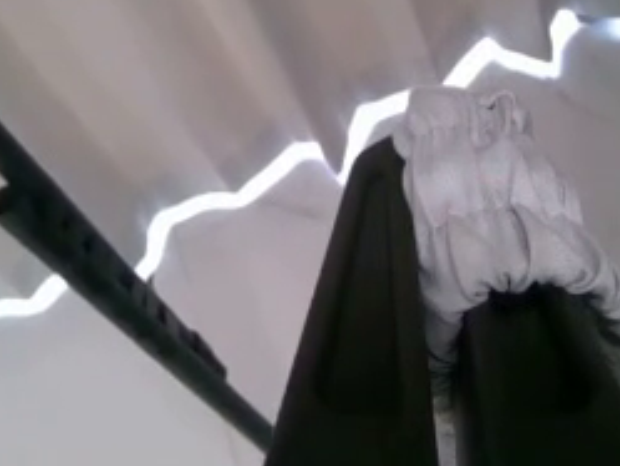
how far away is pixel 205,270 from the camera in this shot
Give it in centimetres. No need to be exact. ~136 centimetres.
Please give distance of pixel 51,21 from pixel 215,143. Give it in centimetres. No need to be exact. ~34 centimetres.
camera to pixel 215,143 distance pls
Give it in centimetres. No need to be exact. ~134 centimetres.
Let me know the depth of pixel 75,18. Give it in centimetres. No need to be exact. ~112 centimetres.
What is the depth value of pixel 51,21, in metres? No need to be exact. ~1.11 metres.
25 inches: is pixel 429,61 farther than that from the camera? Yes.
